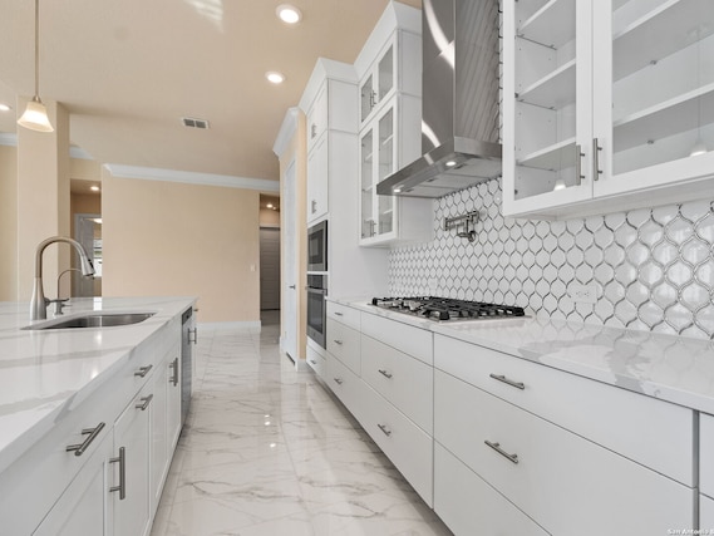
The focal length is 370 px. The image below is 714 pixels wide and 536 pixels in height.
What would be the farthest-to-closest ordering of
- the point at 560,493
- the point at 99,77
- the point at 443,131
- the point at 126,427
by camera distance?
1. the point at 99,77
2. the point at 443,131
3. the point at 126,427
4. the point at 560,493

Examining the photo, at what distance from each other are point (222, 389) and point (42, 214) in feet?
8.78

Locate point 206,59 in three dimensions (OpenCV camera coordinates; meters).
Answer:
(-1.24, -1.73, 3.17)

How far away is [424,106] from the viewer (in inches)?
86.5

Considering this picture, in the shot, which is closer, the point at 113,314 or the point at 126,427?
the point at 126,427

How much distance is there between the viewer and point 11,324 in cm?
153

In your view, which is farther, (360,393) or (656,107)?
(360,393)

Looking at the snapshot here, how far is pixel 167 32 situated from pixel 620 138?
308cm

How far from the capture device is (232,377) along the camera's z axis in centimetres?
377

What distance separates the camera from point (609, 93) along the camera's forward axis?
1111 mm

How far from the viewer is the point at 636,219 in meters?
1.28

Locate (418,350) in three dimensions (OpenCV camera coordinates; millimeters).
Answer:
(268, 357, 1604)

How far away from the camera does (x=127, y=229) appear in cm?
663

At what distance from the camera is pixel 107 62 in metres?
3.26

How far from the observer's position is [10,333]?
1.31 m

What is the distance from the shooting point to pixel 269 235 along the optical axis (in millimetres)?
9654

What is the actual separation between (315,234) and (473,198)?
68.5 inches

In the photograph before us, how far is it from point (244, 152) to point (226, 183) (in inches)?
65.5

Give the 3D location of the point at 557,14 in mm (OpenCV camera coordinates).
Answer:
(763, -961, 1386)

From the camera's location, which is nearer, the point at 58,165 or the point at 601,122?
the point at 601,122

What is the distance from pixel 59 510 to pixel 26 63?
4137mm

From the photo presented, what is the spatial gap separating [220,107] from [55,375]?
12.9 feet

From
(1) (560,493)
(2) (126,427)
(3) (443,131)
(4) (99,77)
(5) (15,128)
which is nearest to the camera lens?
(1) (560,493)
